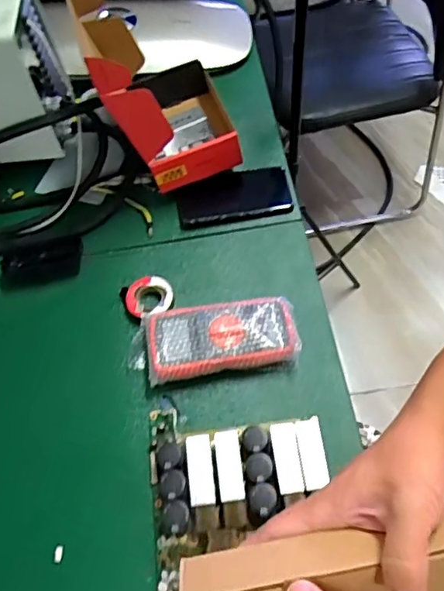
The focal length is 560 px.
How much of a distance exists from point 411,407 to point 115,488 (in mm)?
410

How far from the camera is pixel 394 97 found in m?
1.318

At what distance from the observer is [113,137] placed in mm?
842

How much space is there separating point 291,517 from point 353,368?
3.707 feet

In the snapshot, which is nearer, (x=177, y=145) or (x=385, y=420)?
(x=177, y=145)

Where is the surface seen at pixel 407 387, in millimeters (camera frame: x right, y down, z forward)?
(465, 230, 1420)

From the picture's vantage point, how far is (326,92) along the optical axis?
131.6cm

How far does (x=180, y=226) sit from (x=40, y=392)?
294mm

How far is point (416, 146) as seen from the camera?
1764 mm

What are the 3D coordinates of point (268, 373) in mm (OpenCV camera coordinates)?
(57, 96, 695)

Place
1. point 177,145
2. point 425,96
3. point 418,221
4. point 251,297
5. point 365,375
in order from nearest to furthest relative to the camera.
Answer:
point 251,297
point 177,145
point 425,96
point 365,375
point 418,221

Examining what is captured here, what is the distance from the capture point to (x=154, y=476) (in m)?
0.649

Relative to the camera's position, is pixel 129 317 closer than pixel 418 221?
Yes

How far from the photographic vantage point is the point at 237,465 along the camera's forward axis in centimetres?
61.9

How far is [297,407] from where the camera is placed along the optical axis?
0.682 m

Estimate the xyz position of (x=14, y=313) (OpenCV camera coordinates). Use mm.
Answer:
(-285, 24, 770)

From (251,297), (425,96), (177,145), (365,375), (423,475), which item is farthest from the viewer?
(365,375)

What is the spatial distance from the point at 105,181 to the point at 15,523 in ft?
1.552

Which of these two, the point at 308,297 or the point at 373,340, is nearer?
the point at 308,297

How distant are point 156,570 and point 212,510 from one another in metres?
0.088

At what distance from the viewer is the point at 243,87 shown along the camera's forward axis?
904 mm

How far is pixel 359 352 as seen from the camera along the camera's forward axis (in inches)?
57.88

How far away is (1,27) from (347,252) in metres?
1.169
